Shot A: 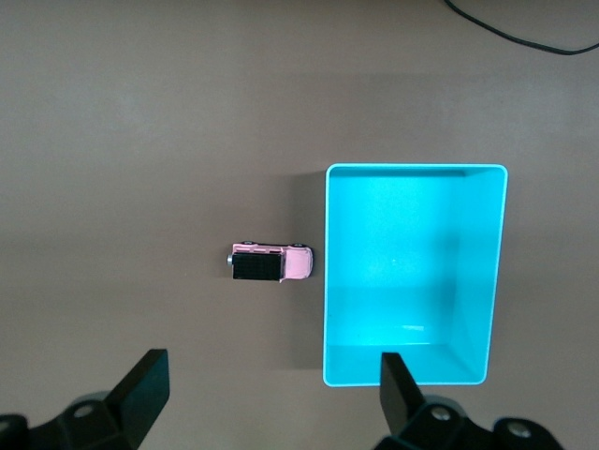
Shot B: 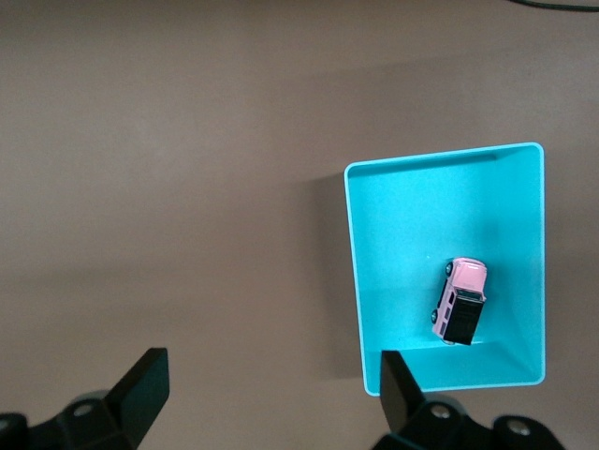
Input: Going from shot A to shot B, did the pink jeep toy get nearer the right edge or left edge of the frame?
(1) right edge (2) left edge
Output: (1)
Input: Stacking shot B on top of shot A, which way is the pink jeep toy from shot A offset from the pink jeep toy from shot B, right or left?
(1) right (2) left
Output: (2)
